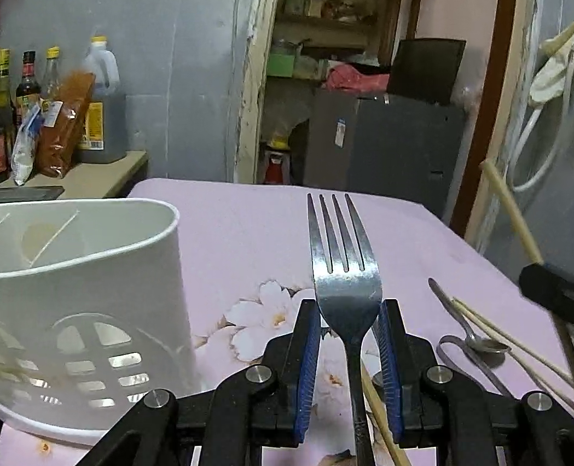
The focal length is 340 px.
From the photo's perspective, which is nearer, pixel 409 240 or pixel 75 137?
pixel 409 240

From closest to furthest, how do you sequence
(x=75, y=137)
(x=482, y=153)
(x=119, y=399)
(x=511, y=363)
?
1. (x=119, y=399)
2. (x=511, y=363)
3. (x=75, y=137)
4. (x=482, y=153)

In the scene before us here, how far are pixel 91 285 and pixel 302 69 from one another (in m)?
1.931

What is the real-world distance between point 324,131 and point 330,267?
4.262 ft

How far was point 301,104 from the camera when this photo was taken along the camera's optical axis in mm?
1898

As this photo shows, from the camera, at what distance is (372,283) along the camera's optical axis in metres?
0.119

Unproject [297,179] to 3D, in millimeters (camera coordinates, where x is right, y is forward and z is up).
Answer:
(53, 1781, 286)

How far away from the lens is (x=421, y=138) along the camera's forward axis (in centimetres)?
116.0

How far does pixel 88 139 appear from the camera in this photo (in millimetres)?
564

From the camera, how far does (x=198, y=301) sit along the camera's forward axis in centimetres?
28.2

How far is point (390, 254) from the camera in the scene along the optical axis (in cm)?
37.9

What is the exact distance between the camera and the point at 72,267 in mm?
104

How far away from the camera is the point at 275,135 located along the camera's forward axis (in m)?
1.954

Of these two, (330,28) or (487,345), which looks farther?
(330,28)

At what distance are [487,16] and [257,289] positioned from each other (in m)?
1.352

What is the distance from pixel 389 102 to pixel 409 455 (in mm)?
1132

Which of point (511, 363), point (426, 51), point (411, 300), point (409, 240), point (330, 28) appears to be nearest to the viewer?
point (511, 363)

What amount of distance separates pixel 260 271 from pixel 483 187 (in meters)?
0.851

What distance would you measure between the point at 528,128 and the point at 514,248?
423 mm

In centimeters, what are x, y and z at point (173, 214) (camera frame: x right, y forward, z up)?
(-5.0, 14.1, 0.8)

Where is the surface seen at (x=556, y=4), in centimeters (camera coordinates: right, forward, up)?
(75.6, 57.1, 69.2)

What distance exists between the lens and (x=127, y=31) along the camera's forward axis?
561 millimetres

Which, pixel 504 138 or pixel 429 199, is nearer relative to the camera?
pixel 504 138
